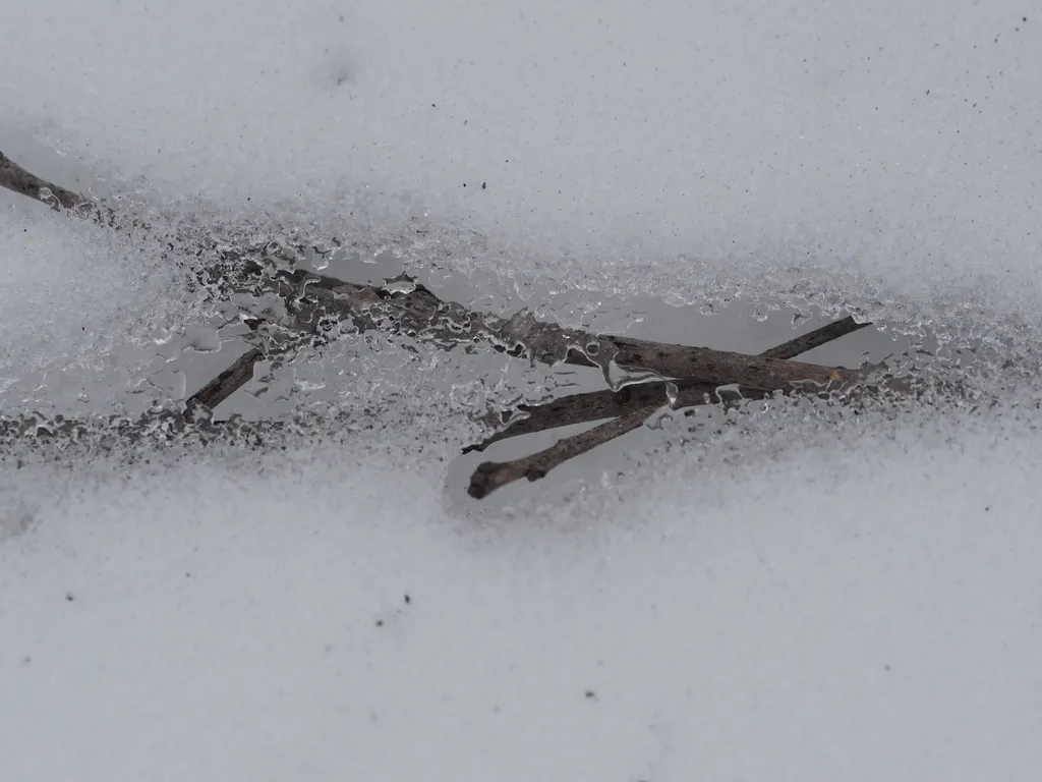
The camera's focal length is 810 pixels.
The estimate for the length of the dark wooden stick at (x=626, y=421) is 0.105 meters.
